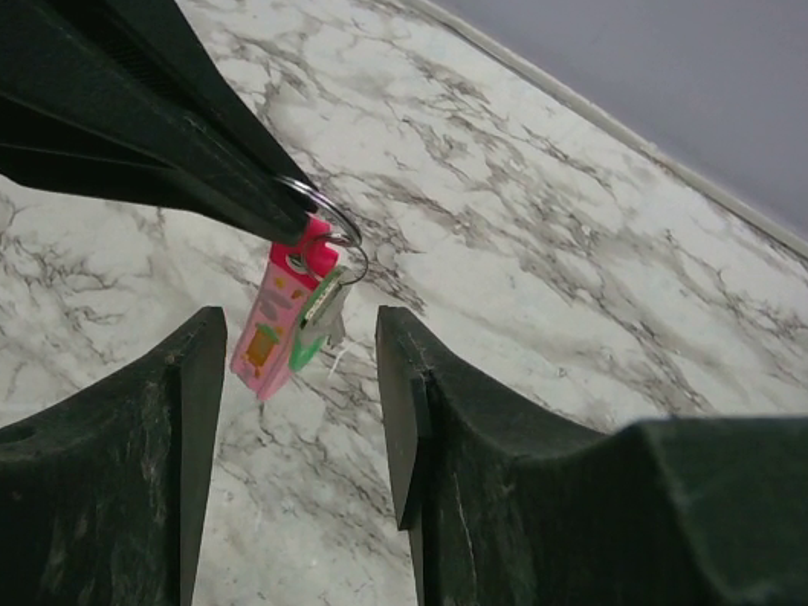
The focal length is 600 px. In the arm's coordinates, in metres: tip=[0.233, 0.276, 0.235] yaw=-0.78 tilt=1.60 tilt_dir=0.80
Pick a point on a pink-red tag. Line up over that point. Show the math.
Pink-red tag: at (261, 351)
Spot straight below the gripper: (242, 553)
Offset right in the image ≈ -0.006 m (as if seen from straight overhead; perspective puts the point's pixel right of the landing spot)
Offset up in the image ≈ 0.016 m
Image right, in the arm's axes = (cos(yaw), sin(yaw)) = (cos(-0.78), sin(-0.78)) = (0.711, -0.703)
Image up, in the arm's axes = (-sin(yaw), cos(yaw)) = (0.703, 0.711)
Move = offset right * image right + offset up * image up = -0.006 * (0.711, -0.703) + 0.016 * (0.703, 0.711) = (0.007, 0.016) m
Goal = tip + move = (0.233, 0.276) + (0.007, 0.016) = (0.240, 0.292) m
Distance to move = sqrt(0.007^2 + 0.016^2) = 0.017 m
Lined up before moving (within 0.02 m)? 0.017 < 0.02, so yes
